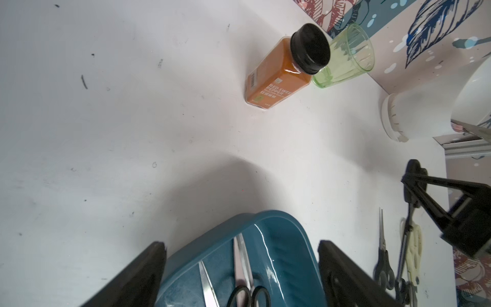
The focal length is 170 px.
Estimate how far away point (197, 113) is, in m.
0.213
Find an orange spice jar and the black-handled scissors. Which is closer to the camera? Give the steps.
Orange spice jar: pixel (299, 55), depth: about 16.6 cm
Black-handled scissors: pixel (384, 278), depth: about 32.7 cm
Compare the depths: 16.6 < 32.7
Answer: orange spice jar
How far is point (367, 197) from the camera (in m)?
0.353
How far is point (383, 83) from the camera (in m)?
0.497
